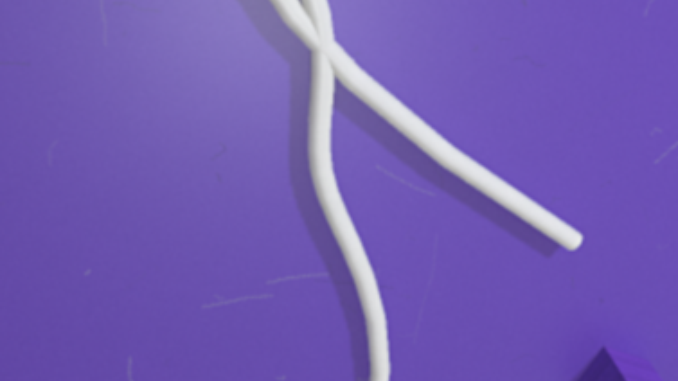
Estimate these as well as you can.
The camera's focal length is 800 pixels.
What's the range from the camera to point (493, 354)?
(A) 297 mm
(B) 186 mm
A

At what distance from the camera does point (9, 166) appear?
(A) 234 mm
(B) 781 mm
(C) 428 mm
A

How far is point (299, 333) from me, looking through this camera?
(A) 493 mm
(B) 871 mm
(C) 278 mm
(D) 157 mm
C

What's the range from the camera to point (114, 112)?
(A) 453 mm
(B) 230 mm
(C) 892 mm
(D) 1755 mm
B

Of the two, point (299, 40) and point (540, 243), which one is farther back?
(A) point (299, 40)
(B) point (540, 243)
B

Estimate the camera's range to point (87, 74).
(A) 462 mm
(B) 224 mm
B

